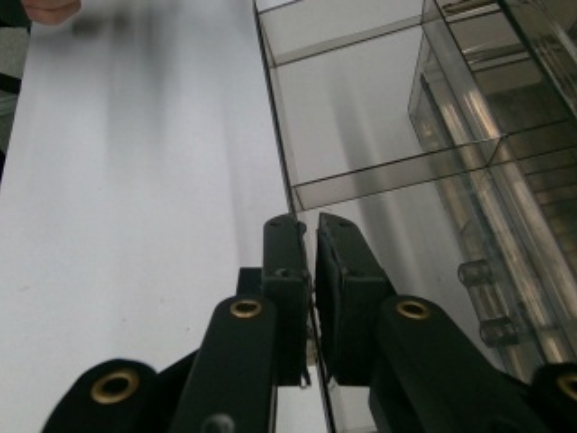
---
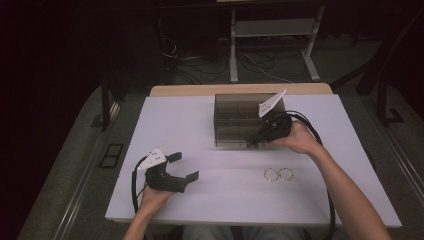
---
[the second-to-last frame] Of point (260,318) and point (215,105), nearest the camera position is point (260,318).
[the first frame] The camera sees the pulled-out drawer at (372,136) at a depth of 23.5 cm.
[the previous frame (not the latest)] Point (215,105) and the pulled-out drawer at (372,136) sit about 10.8 cm from each other.
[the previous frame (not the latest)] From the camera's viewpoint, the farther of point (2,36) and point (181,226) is point (2,36).
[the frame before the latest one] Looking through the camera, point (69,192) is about 25.1 cm away.
